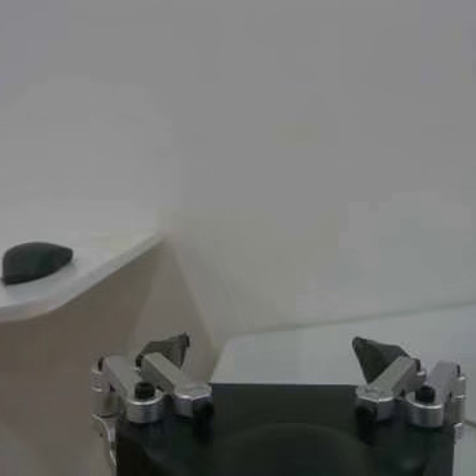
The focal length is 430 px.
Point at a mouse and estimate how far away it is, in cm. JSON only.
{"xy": [35, 260], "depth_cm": 49.1}
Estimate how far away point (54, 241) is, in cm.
72.8
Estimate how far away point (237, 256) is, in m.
0.71
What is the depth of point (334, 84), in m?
0.64
